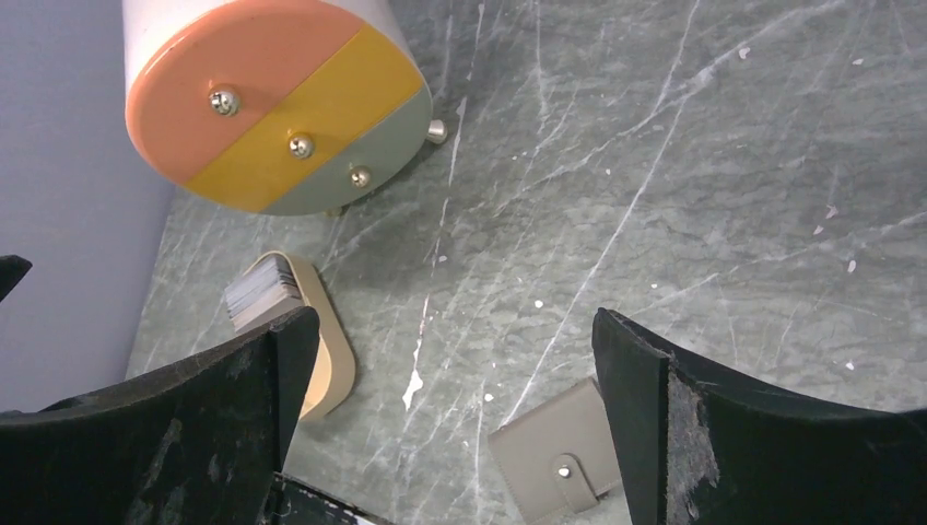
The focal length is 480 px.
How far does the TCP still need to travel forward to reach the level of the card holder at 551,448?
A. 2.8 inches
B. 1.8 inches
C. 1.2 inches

B

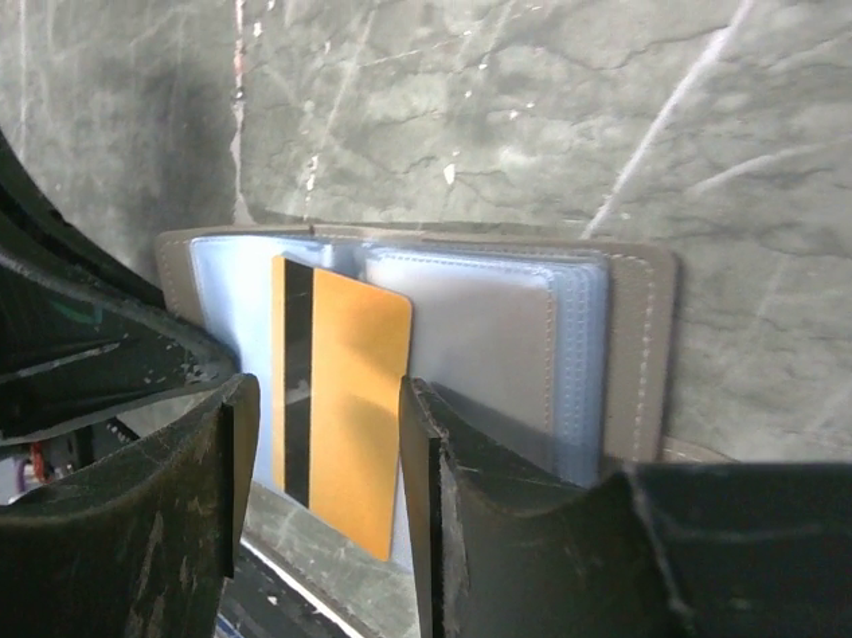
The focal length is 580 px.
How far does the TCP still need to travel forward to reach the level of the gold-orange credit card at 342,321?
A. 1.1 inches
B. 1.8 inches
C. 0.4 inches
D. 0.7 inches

A

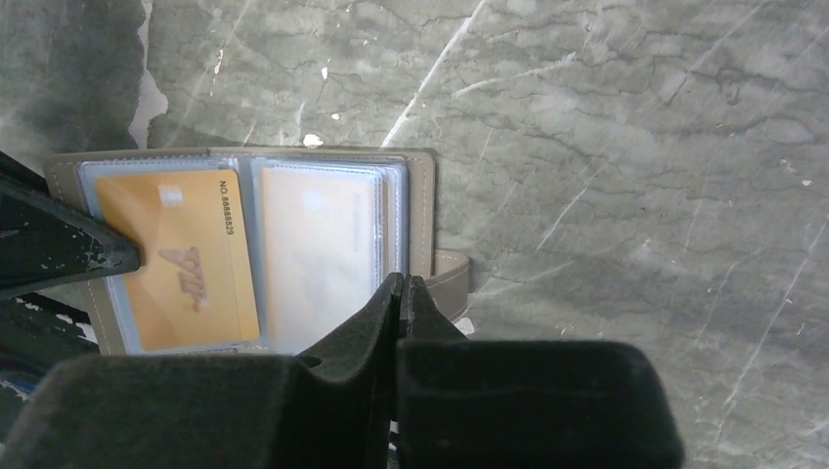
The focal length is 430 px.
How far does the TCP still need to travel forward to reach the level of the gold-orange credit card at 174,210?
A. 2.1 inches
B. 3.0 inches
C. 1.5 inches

C

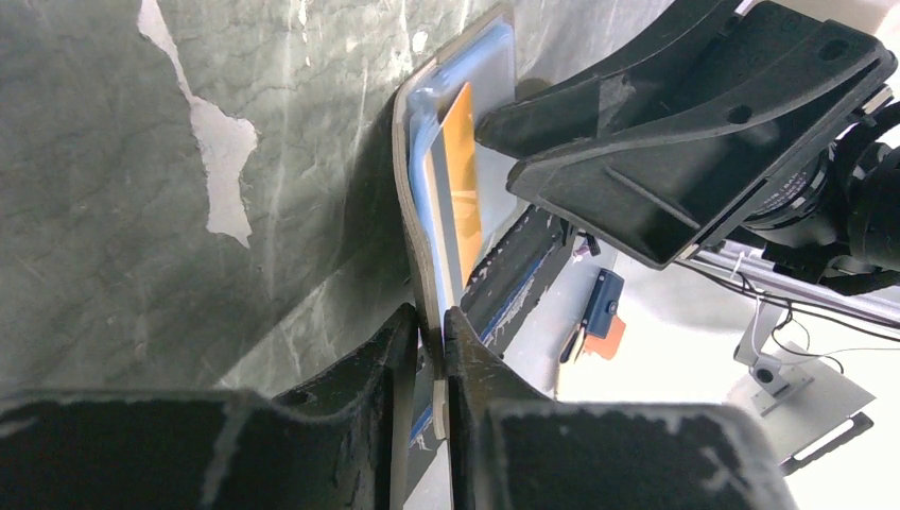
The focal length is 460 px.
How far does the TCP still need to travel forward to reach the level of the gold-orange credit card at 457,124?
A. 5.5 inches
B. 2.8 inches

B

